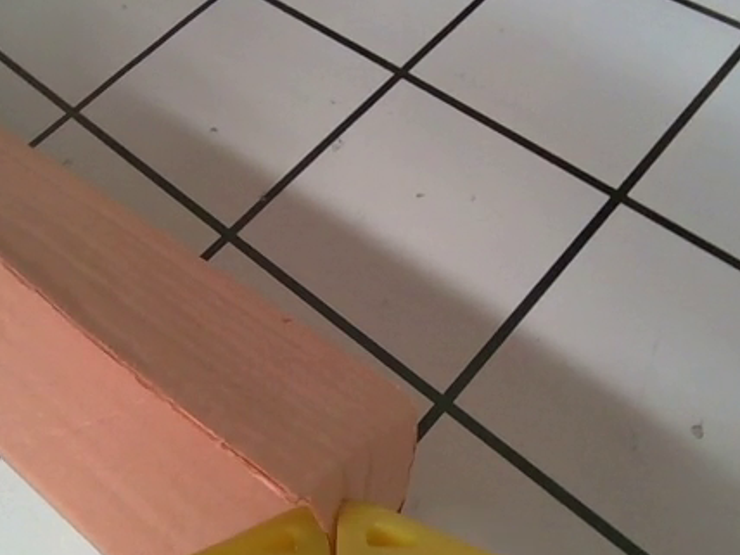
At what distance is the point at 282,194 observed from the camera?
0.259 metres

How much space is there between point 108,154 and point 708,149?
0.231m

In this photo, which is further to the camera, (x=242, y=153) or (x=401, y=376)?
(x=242, y=153)

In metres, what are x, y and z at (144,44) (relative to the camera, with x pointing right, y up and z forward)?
(-0.102, 0.106, 0.303)

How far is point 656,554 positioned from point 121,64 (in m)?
0.276

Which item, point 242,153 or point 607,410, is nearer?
point 607,410

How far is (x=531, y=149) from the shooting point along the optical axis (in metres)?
0.262

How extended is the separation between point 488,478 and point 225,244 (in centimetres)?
12.2

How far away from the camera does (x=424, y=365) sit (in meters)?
0.223

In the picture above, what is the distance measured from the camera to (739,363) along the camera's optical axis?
8.62 inches

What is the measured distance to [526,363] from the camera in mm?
222

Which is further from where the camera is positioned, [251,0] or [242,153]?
[251,0]

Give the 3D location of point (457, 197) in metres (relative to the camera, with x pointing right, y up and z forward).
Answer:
(0.032, 0.029, 0.254)

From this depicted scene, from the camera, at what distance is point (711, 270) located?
235 mm

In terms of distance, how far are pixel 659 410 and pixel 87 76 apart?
263 mm

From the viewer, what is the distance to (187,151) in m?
0.272

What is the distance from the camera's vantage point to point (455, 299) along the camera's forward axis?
0.234m
